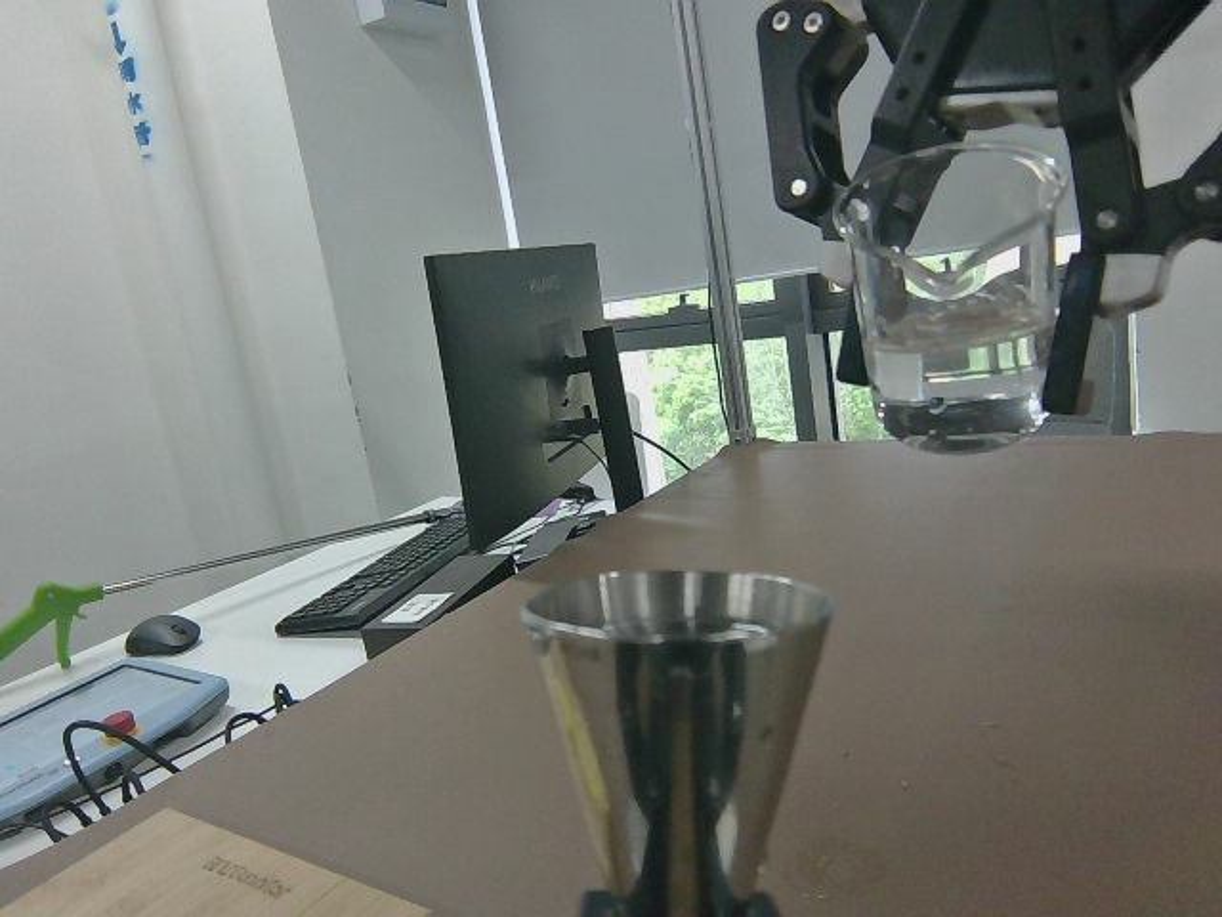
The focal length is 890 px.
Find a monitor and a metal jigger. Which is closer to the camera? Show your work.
Monitor: pixel (531, 377), depth ≈ 110.3 cm
Metal jigger: pixel (676, 673), depth ≈ 11.2 cm
Compare the depths: 11.2 < 110.3
Closer to the camera: metal jigger
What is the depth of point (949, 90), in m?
0.24
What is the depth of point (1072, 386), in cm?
22.1
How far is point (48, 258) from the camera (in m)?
2.43
